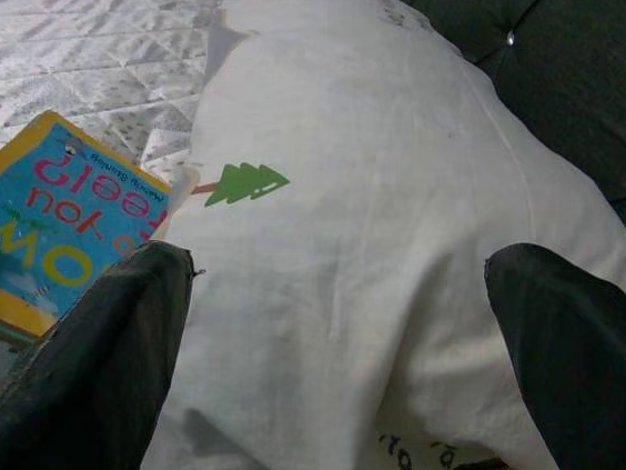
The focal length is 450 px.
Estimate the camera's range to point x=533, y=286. About 8.5 centimetres.
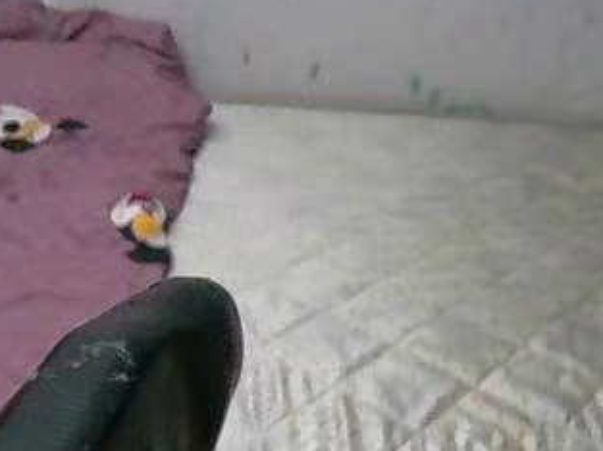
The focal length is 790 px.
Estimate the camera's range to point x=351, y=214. About 105.8 centimetres.
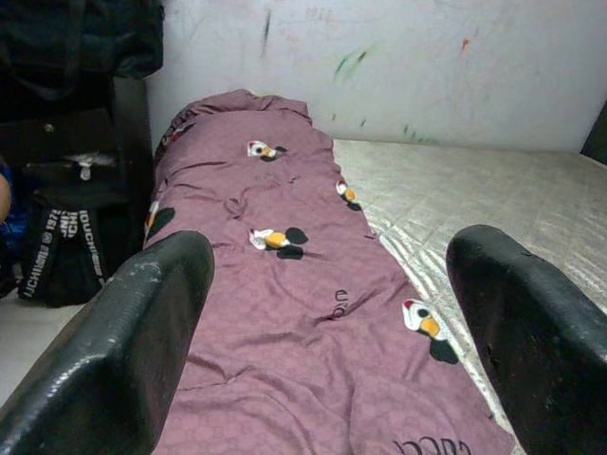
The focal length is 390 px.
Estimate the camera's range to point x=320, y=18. About 128.3 centimetres.
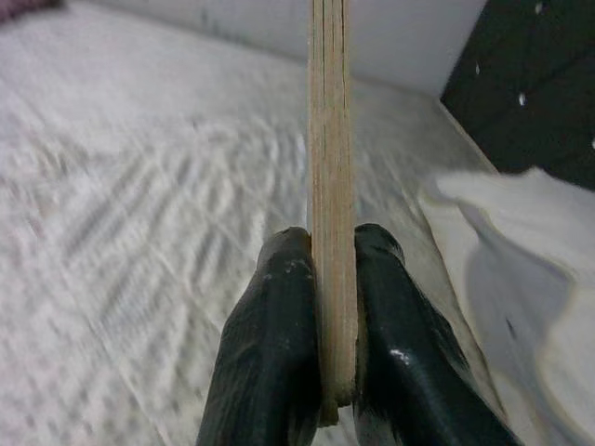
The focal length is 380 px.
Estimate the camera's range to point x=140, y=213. About 50.4 centimetres.
